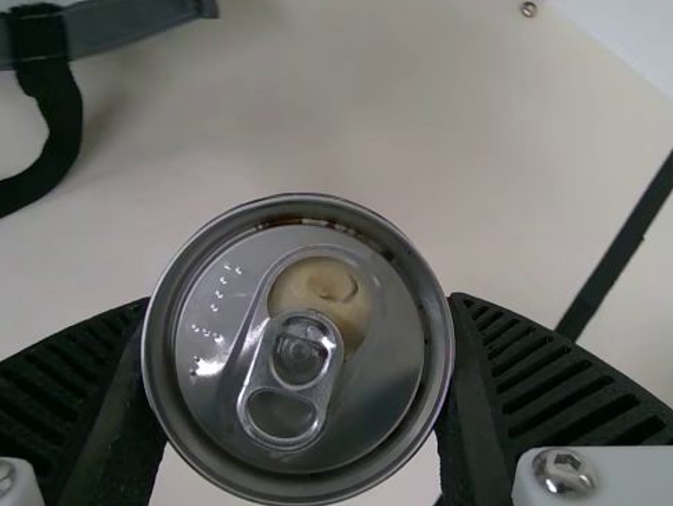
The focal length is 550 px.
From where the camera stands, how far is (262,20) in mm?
407

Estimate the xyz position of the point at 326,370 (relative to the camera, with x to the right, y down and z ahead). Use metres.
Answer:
(-0.002, 0.020, 0.090)

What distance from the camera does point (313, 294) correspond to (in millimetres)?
96

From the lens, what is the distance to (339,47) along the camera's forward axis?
41.1cm

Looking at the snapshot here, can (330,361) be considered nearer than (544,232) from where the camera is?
Yes

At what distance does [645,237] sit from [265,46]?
12.60 inches

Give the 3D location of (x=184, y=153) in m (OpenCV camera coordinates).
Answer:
(-0.104, -0.068, 0.377)

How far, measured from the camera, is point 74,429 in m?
0.078

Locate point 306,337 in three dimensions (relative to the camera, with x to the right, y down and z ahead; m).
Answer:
(-0.005, 0.014, 0.092)

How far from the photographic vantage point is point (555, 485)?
0.200 feet

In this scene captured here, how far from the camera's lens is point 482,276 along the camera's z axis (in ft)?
1.266

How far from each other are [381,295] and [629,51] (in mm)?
437

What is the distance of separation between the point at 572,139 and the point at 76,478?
428 mm

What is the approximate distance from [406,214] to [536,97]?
14.5 cm

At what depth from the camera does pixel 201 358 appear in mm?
94

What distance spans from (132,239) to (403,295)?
0.301m

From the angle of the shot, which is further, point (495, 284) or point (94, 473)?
point (495, 284)

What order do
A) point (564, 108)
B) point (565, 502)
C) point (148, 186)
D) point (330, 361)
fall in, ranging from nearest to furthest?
point (565, 502)
point (330, 361)
point (148, 186)
point (564, 108)

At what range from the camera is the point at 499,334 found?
10.1 cm

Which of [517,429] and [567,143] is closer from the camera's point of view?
[517,429]

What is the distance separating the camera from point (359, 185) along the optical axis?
38.9 cm

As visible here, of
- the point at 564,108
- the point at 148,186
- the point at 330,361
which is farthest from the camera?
the point at 564,108

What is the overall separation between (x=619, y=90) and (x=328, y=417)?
441 mm
